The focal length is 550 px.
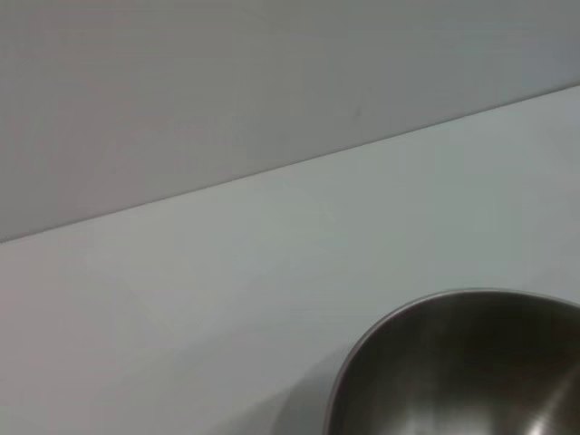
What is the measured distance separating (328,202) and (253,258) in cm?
9.9

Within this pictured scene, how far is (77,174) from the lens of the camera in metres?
0.416

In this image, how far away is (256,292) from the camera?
0.421m

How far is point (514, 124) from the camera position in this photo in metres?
0.634

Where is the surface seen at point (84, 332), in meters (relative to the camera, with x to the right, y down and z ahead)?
(-0.137, 0.078, 0.384)

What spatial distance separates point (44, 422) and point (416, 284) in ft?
0.909

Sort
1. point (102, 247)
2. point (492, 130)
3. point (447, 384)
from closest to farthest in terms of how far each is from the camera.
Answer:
point (447, 384), point (102, 247), point (492, 130)

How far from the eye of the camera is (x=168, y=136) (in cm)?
43.6

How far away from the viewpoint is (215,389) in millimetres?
359

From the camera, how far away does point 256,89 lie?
44.8 centimetres

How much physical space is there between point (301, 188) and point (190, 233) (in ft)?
0.380

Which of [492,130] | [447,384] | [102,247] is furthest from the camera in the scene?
[492,130]

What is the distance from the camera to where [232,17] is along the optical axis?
39.4cm

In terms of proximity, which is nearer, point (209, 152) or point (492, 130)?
point (209, 152)

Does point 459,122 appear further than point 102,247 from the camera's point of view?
Yes

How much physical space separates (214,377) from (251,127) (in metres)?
0.213

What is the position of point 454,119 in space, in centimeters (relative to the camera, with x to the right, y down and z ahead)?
(18.9, -11.2, 61.5)

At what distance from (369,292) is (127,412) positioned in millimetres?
194

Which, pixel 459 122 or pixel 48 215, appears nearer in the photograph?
pixel 48 215

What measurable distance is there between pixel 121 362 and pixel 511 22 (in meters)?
0.483

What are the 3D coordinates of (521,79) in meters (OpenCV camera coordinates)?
(0.268, -0.159, 0.629)

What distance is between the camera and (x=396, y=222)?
19.28 inches

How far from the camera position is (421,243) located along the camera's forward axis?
0.471m
